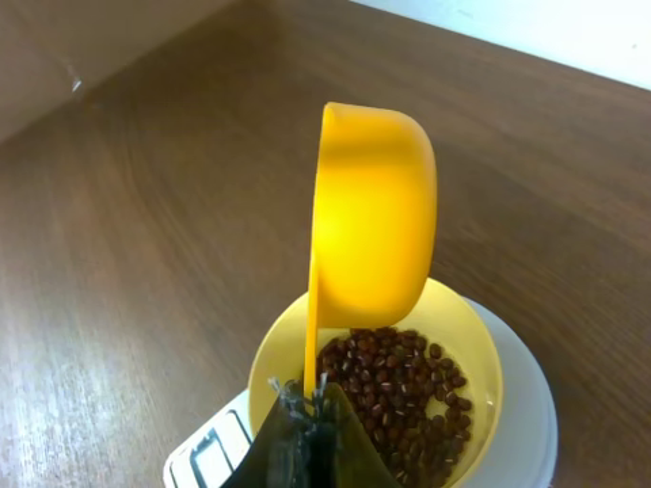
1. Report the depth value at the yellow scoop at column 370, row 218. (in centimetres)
It's 10.5 centimetres away.
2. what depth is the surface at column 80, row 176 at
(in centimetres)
Roughly 59.3 centimetres from the viewpoint.
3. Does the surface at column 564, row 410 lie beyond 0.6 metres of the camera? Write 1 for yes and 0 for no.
0
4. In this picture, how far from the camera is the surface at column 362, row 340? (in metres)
I'd say 0.258 metres.
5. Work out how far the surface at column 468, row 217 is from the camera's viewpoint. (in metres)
Roughly 0.355 metres.
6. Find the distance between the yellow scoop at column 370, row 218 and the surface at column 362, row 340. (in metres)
approx 0.166 metres
